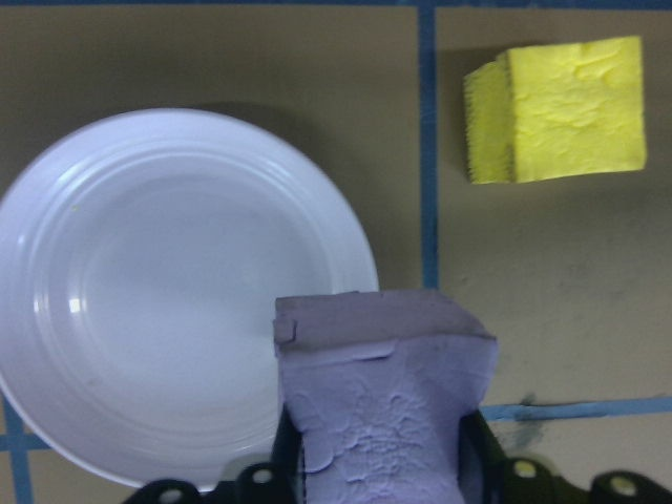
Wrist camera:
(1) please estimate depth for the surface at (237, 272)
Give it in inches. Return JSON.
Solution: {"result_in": 10.5}
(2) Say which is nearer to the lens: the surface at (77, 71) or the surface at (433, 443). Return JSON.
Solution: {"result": "surface at (433, 443)"}
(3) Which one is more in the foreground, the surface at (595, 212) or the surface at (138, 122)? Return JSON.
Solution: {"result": "surface at (138, 122)"}
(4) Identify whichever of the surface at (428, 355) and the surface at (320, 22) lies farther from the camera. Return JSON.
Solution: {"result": "surface at (320, 22)"}
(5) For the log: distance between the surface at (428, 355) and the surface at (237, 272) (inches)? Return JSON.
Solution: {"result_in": 6.1}
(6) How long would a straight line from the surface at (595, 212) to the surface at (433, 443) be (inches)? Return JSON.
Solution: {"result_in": 8.0}
